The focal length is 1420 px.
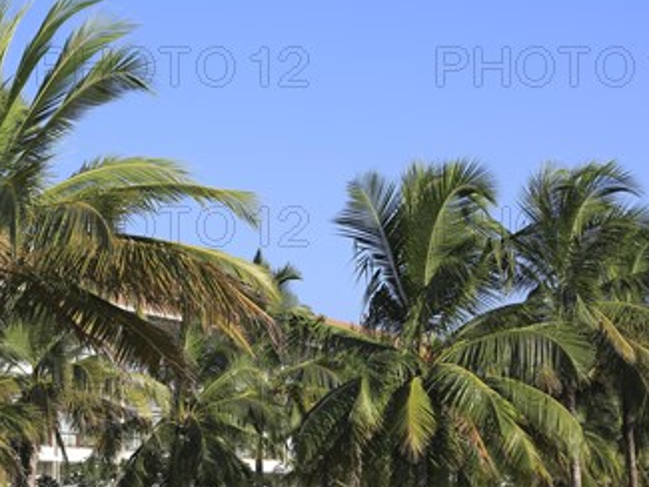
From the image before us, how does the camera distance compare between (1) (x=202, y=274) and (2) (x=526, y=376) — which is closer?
(1) (x=202, y=274)

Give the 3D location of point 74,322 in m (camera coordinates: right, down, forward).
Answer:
(-3.46, 1.09, 19.46)

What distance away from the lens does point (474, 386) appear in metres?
24.3

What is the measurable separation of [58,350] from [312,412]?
10.7 m

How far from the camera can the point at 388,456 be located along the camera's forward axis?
26.0m

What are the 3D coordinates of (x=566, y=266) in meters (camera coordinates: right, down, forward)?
(5.12, 0.49, 30.45)

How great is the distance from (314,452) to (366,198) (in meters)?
4.79

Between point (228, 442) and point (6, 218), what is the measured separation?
22721 millimetres

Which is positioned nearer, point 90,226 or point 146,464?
point 90,226

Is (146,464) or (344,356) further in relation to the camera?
(146,464)

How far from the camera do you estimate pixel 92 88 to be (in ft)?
59.9

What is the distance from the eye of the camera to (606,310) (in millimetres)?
30603

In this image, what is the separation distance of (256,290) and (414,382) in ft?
22.1

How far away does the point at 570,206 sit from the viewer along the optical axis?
99.3ft

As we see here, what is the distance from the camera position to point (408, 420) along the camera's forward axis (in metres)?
23.9

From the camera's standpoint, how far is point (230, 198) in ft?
59.6

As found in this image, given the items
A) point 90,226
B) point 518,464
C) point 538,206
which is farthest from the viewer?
point 538,206

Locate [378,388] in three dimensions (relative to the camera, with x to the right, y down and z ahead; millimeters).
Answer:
(956, 2572, 25198)

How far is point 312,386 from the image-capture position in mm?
37847

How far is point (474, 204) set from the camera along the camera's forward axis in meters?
26.1

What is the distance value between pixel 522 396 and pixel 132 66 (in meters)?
10.4

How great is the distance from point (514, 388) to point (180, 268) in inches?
361

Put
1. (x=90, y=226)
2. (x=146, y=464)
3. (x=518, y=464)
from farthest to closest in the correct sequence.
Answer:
(x=146, y=464)
(x=518, y=464)
(x=90, y=226)
